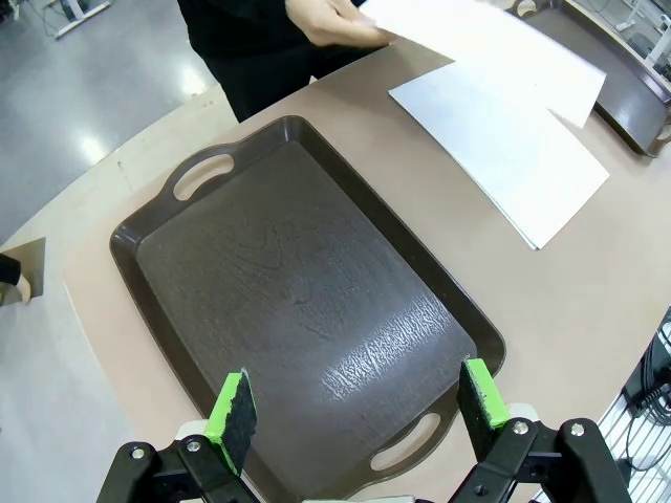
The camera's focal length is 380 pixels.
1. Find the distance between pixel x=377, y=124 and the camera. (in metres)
0.485 metres
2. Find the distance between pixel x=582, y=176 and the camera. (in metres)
0.464 metres
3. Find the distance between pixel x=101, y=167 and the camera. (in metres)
1.540 metres
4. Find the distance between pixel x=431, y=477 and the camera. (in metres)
0.336 metres
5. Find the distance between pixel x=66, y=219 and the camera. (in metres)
1.433 metres
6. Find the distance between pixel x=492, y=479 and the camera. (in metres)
0.069 metres
